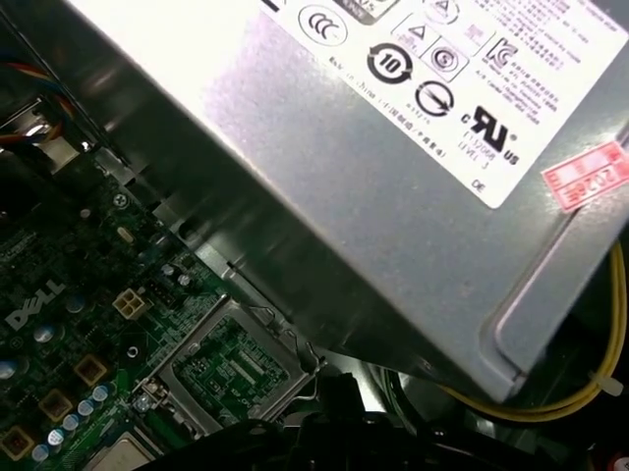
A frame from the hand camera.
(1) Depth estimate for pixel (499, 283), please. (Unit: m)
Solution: approximately 0.051m
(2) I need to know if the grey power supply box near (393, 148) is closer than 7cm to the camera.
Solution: yes
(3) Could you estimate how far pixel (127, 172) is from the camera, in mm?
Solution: approximately 196mm
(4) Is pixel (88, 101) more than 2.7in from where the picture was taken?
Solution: yes
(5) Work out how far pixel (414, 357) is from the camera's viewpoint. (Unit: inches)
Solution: approximately 2.4in
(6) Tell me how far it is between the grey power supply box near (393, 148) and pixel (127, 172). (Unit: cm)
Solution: approximately 17.9cm
